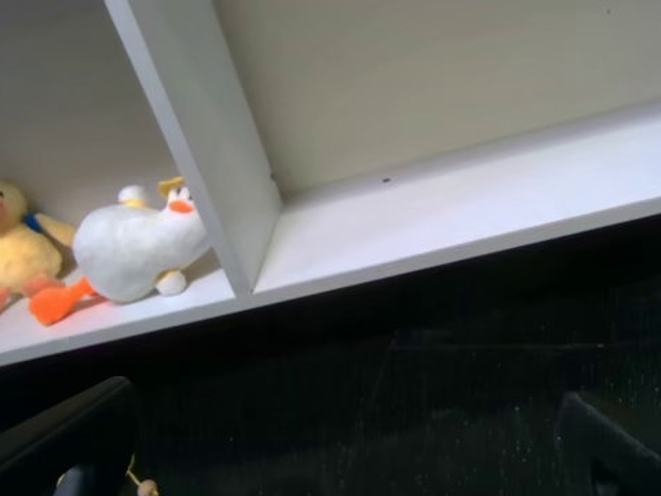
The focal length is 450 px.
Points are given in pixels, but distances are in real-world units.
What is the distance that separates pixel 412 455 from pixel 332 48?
35.9 cm

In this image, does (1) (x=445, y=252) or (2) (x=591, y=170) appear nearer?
(1) (x=445, y=252)

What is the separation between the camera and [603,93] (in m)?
0.454

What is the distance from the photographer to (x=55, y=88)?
42.1 cm

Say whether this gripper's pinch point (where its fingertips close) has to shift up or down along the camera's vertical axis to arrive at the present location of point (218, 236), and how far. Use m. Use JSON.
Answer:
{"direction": "up", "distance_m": 0.039}

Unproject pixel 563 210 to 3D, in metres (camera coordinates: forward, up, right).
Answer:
(0.300, 0.026, 0.160)

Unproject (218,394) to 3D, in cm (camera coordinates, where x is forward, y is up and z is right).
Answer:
(37.8, -12.2, -9.3)

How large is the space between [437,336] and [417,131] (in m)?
0.224

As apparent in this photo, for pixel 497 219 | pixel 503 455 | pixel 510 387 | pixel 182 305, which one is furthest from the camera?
pixel 182 305

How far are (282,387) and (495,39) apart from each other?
1.243 feet

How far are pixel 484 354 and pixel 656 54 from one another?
366mm

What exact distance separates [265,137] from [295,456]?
30.6 centimetres

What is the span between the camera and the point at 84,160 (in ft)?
1.472

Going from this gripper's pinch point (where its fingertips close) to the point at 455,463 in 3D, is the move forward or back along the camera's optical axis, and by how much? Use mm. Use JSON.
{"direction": "forward", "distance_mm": 162}

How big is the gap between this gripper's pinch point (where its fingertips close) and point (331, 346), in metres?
0.293

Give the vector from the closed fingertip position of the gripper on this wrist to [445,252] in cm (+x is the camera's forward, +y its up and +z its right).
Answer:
(20.4, 2.8, 7.3)

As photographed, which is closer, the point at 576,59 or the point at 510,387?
the point at 510,387

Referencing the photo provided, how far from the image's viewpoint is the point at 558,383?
286mm

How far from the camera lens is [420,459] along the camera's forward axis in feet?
0.887

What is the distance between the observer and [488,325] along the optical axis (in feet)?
1.158

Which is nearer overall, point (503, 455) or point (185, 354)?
point (503, 455)

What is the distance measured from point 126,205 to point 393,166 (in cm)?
26.7

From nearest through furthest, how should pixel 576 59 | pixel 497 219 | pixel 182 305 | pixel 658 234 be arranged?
1. pixel 497 219
2. pixel 182 305
3. pixel 658 234
4. pixel 576 59

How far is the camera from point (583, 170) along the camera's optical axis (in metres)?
0.349

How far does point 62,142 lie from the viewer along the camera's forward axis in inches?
17.38

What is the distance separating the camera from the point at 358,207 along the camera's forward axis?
41.4 centimetres

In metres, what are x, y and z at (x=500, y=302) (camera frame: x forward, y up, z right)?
(0.373, -0.046, 0.144)
